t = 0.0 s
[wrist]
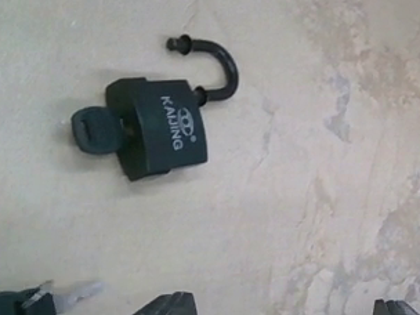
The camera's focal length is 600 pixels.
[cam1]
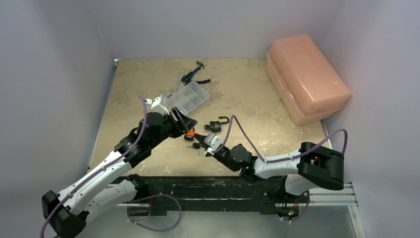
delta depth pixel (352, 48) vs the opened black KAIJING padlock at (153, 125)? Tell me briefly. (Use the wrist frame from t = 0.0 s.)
By about 6.4 in.

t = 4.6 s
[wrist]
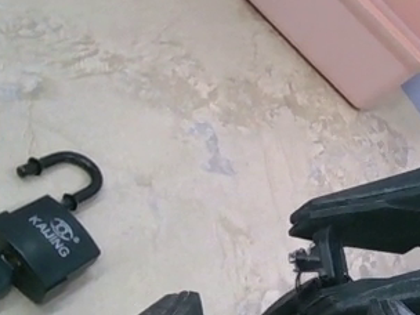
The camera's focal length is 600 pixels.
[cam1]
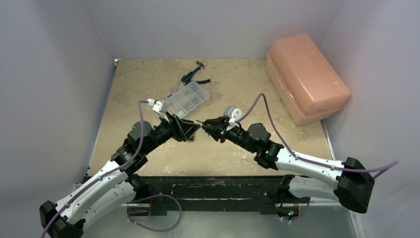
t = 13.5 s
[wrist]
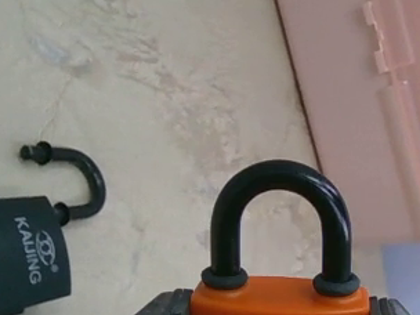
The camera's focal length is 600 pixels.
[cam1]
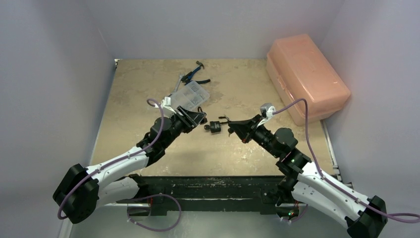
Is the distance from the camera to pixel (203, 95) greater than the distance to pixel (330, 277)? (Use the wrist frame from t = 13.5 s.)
Yes

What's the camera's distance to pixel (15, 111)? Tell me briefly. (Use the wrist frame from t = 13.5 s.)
13.4 in.

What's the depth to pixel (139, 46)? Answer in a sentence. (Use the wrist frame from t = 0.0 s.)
It's about 15.1 in away.

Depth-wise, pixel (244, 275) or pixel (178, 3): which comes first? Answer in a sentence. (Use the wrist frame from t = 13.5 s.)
The nearer one is pixel (244, 275).

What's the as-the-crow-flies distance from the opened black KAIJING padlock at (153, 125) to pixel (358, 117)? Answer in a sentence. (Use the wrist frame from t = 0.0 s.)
The distance is about 8.7 in.

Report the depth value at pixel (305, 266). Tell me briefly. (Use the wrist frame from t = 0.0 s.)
Depth: 17.3 in.

